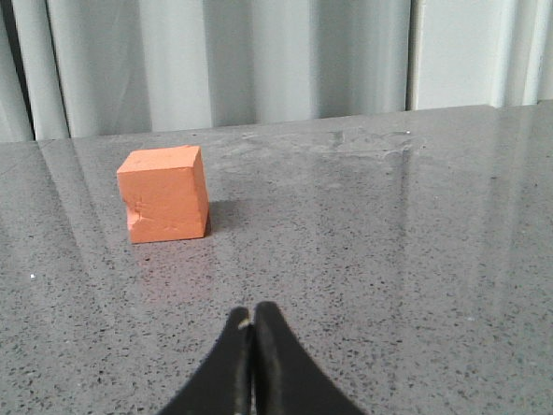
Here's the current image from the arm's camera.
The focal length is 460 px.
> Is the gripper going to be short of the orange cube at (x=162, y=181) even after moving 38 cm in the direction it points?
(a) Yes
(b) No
b
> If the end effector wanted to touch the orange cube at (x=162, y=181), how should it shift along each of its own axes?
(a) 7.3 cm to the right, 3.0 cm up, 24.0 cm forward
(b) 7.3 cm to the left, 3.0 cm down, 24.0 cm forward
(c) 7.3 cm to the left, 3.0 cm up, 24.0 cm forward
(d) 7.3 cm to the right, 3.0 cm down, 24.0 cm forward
b
